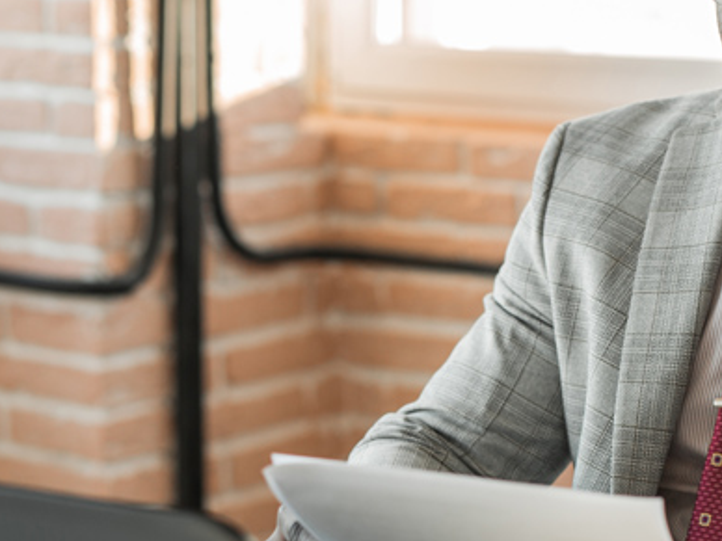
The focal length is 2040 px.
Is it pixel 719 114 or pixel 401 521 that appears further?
pixel 719 114

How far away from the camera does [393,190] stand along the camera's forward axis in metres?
3.30

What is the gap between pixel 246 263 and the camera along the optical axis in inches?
130

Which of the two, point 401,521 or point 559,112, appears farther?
point 559,112

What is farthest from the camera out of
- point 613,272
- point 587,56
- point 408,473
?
point 587,56

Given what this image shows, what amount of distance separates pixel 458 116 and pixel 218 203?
40 cm

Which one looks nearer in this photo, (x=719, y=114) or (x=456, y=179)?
(x=719, y=114)

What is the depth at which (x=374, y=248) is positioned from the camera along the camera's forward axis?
10.9 ft

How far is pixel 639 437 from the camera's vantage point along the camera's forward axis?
1.75 meters

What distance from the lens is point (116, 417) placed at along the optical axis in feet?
10.4

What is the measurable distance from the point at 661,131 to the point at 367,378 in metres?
1.55

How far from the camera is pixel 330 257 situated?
3392mm

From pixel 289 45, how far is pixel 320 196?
25 cm

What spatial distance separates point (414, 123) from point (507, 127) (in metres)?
0.18

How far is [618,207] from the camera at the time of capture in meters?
1.86

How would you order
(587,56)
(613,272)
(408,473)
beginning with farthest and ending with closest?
(587,56) > (613,272) > (408,473)

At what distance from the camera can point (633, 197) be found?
186 cm

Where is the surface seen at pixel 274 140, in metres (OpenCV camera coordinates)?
(-0.14, -0.21, 3.31)

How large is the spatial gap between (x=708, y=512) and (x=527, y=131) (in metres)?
1.51

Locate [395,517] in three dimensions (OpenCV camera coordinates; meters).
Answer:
(0.02, 0.15, 1.21)

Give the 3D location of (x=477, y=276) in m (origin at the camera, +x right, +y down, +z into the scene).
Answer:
(0.18, 0.01, 3.18)

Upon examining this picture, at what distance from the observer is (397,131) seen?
327cm

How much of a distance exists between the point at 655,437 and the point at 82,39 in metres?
1.59
